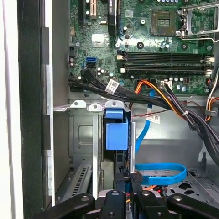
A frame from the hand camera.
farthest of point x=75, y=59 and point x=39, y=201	Point x=75, y=59
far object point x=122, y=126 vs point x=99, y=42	Point x=99, y=42
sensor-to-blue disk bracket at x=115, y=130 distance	176 millimeters
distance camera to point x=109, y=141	176 millimeters
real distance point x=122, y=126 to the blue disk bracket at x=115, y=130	7 millimeters
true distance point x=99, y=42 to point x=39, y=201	248 millimeters
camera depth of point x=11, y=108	160 millimeters
